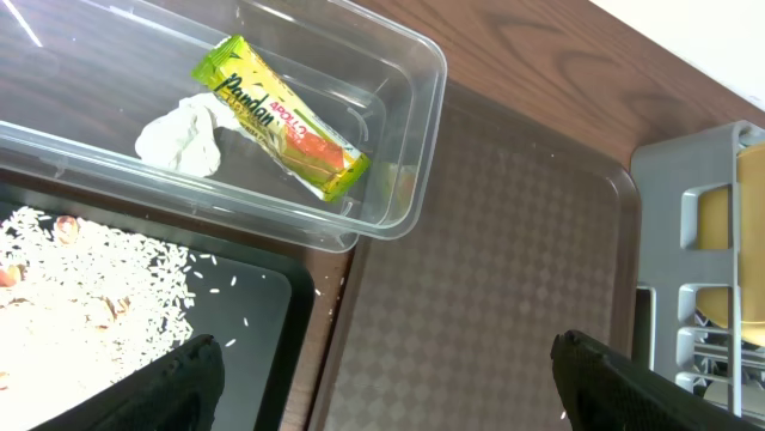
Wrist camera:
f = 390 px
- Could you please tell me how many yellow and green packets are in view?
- There is one yellow and green packet.
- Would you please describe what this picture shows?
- A clear plastic bin holding a snack packet and a crumpled white item sits on a wooden surface, with a black tray of scattered white pieces, a dark checkered tray and a grey rack nearby.
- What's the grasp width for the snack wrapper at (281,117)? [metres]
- I'd estimate 0.045 metres.
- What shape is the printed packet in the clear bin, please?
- A long, narrow rectangle
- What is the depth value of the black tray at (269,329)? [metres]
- Roughly 0.284 metres from the viewpoint.
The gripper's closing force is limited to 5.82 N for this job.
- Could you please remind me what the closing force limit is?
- 5.82 N
